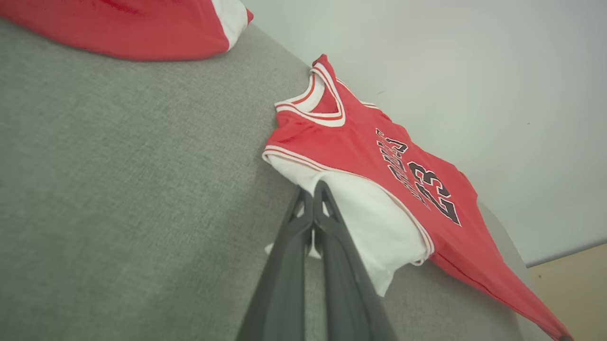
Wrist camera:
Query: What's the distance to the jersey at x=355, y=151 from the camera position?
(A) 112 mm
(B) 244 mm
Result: (B)
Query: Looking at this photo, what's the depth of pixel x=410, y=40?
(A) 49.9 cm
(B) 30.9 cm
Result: (A)
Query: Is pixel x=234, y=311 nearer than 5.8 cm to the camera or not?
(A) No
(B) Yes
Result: (A)
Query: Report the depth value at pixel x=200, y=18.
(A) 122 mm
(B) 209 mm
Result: (B)
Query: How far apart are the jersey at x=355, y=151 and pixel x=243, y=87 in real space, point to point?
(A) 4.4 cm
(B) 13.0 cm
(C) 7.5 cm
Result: (B)
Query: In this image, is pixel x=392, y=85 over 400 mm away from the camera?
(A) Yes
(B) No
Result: (A)
